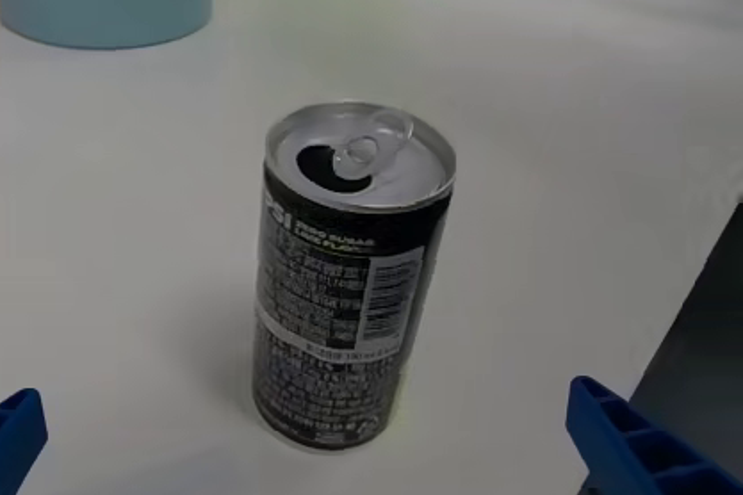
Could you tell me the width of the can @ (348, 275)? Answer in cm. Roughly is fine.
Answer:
5 centimeters
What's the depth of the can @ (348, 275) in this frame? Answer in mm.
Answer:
183 millimeters
